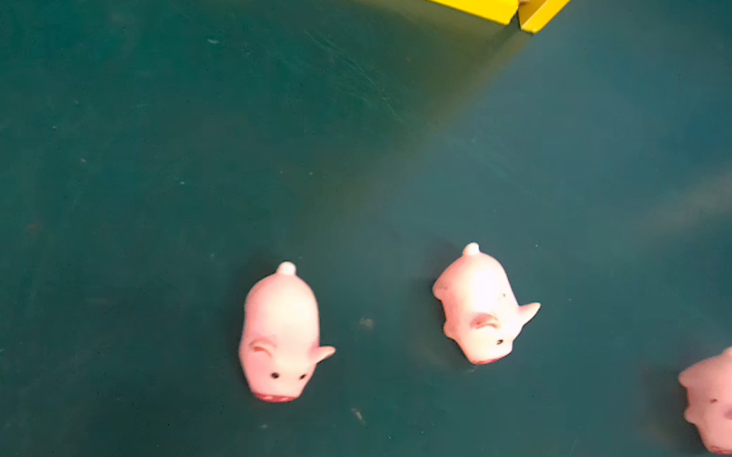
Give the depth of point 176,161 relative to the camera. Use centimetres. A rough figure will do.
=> 20
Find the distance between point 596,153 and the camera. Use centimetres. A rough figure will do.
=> 34
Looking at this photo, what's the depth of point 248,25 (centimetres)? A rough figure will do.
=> 25
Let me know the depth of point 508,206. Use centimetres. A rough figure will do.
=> 29
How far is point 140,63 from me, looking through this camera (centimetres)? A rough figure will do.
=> 21
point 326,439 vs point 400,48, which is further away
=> point 400,48
